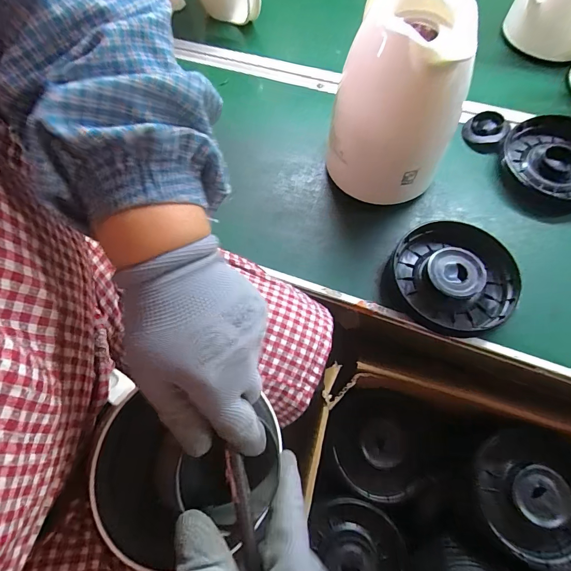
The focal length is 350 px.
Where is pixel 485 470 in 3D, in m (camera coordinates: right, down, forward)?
(0.245, 0.228, 0.434)

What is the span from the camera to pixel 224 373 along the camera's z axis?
198 millimetres

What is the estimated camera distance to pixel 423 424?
1.609 ft

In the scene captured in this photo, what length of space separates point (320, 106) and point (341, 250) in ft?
0.831

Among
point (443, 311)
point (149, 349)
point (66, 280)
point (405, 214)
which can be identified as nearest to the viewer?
point (149, 349)

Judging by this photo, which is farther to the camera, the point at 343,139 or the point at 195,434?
the point at 343,139

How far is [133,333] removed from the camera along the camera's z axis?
7.77 inches

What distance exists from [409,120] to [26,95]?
1.062 feet

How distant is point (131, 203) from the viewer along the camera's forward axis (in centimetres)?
19.2

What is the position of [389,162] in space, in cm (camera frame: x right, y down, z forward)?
(11.9, -14.1, 40.5)

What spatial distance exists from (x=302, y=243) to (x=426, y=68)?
227 millimetres

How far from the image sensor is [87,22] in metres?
0.178

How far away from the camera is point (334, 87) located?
1.829 ft

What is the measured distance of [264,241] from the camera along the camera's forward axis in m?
0.464

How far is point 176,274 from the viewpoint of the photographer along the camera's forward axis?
20.3 cm

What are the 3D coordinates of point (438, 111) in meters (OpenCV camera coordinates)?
(0.148, -0.168, 0.342)

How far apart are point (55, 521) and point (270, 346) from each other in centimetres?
21.4

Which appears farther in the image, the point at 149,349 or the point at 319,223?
the point at 319,223

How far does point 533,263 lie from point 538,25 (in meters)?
0.379

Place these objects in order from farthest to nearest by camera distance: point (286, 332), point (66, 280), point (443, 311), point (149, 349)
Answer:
point (443, 311), point (286, 332), point (66, 280), point (149, 349)

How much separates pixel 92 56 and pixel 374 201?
35.9cm

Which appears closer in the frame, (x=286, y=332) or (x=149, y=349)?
(x=149, y=349)

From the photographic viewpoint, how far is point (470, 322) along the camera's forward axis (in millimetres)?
404
